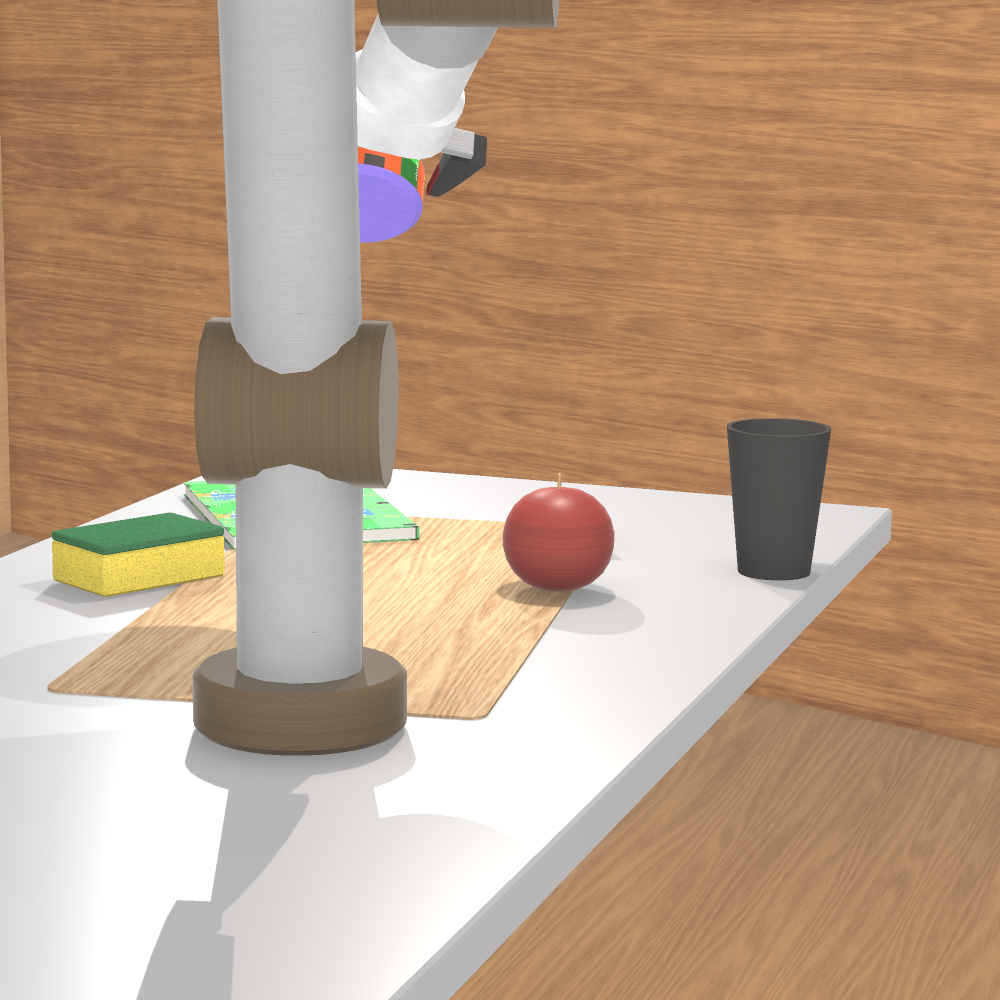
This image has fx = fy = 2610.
Input: How far do you reckon the sponge at pixel (137, 554) is from the cup at pixel (776, 494)? Answer in meters. Return JSON.
Output: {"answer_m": 0.45}
Input: How far back from the lens is the sponge at pixel (137, 554)? Answer in meters. Return JSON.
Output: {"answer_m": 1.79}
Input: Point (16, 841) and point (229, 486): which one is nearer to the camera? Return JSON.
Output: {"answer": "point (16, 841)"}
Input: Estimate how far point (264, 185) lies from point (579, 240) in the physical scene. Answer in meters. Return JSON.
Output: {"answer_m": 3.36}
Input: How far away does the cup at pixel (776, 494) sit from the point where this was shot? Answer in meters. Return JSON.
Output: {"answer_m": 1.84}
Input: When you look at this picture and think about how far things are from the camera, which would you say is nearer, point (579, 240) or point (264, 185)? Return JSON.
Output: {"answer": "point (264, 185)"}
Input: I wonder if point (722, 502) is further away from the camera than point (840, 286). Return JSON.
Output: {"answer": false}
